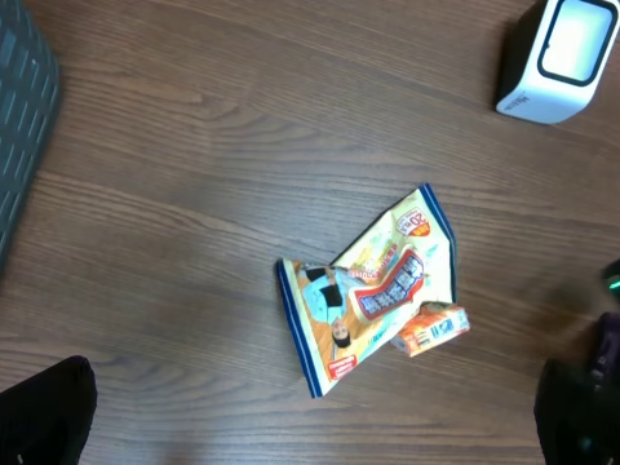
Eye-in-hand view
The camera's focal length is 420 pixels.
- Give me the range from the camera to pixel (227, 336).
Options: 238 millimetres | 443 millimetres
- 443 millimetres
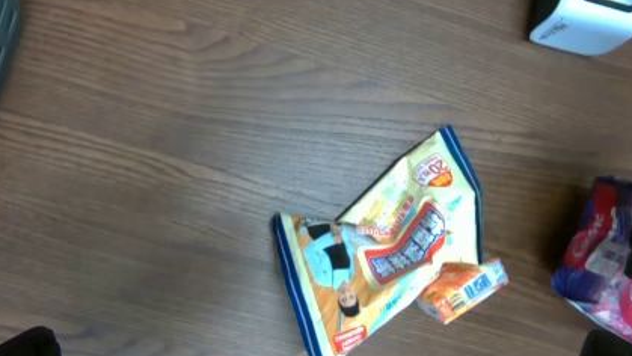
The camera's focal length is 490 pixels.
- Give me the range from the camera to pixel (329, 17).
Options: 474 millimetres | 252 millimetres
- 474 millimetres
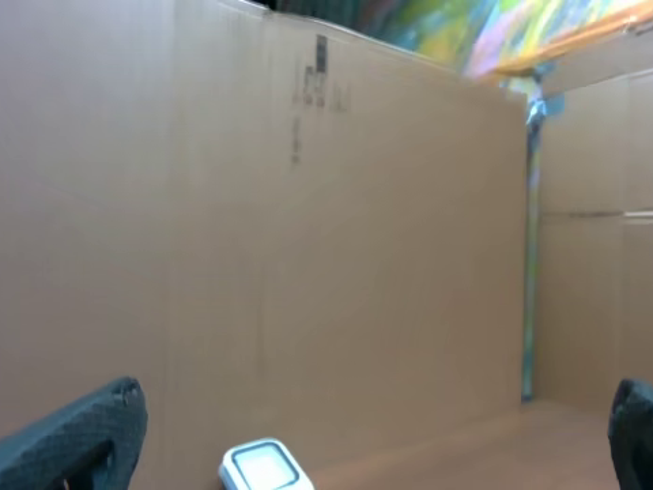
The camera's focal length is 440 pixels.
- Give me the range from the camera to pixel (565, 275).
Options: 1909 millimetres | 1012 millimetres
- 1012 millimetres
